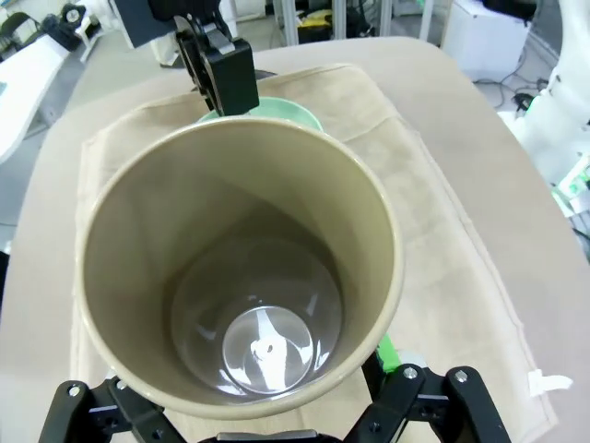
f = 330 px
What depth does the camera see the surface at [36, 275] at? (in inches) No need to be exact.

Maybe 11in.

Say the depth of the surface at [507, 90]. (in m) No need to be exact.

The surface at [507, 90] sits about 1.69m away.

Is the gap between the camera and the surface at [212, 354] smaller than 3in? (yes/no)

No

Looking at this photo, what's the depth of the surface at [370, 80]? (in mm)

It's 335mm away.

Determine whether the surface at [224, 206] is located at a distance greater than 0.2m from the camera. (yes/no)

No

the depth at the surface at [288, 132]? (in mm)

It's roughly 110mm from the lens.

